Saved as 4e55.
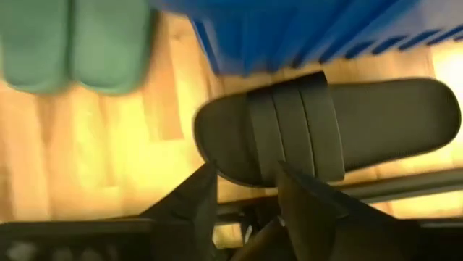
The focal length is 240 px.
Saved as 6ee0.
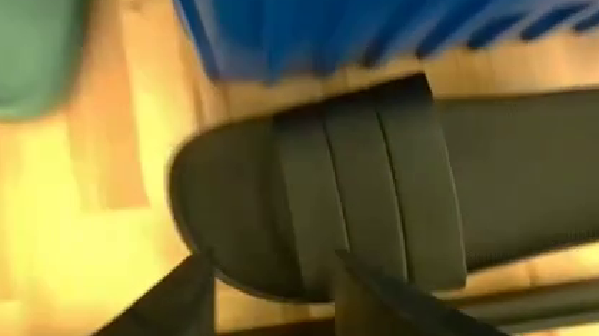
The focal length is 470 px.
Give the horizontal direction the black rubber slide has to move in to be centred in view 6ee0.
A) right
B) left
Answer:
B
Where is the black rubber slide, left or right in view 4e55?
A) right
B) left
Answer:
A
